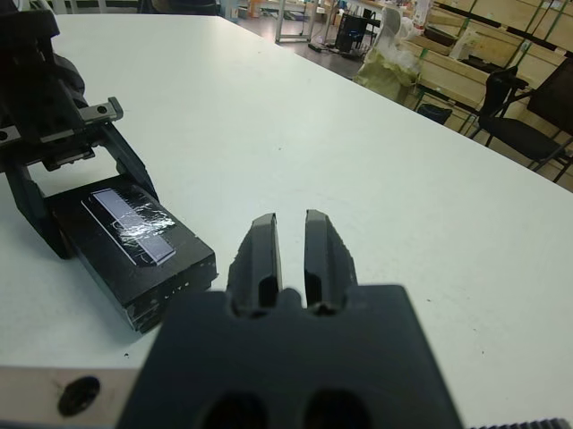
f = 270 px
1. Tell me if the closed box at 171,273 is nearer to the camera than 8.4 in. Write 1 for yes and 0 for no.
1
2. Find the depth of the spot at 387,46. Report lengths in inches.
approx. 82.9 in
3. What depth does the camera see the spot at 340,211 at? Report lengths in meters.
approx. 0.275 m
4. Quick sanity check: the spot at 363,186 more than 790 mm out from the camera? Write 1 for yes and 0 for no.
0
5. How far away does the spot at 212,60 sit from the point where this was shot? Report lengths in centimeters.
approx. 53.1 cm
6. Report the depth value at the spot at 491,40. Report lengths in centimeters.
approx. 206.3 cm
